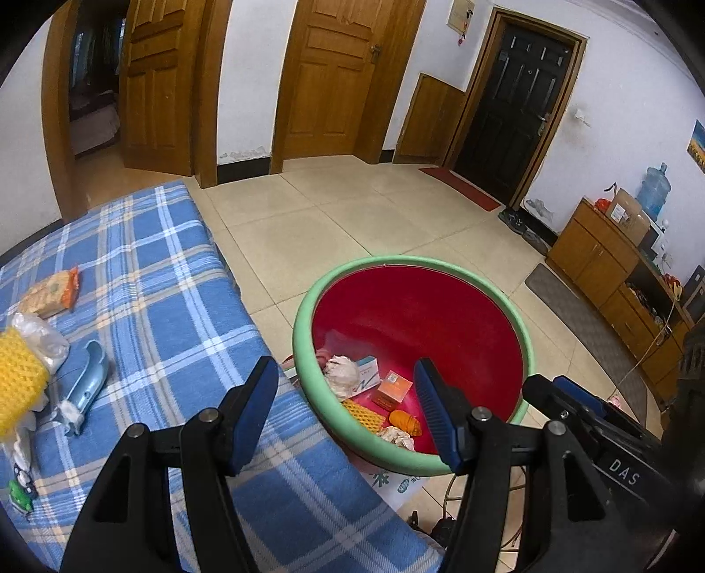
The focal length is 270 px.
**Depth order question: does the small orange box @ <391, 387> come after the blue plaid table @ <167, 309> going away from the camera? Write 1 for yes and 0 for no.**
1

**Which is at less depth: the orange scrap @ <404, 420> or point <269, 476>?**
point <269, 476>

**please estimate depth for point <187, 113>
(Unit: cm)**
111cm

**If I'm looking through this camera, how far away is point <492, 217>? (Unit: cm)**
190cm

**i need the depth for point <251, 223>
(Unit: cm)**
119cm

